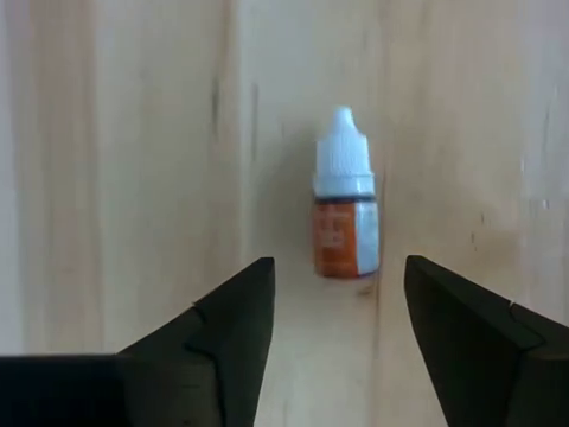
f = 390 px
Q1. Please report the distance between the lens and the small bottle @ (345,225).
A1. 10.3 cm

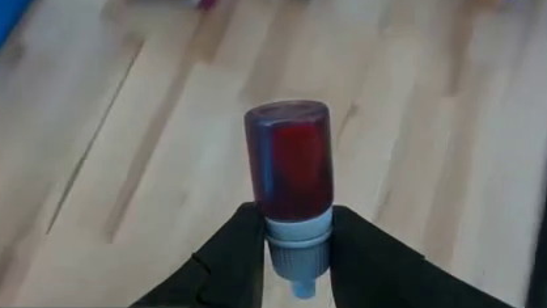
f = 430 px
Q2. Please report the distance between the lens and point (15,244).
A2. 28.6 cm

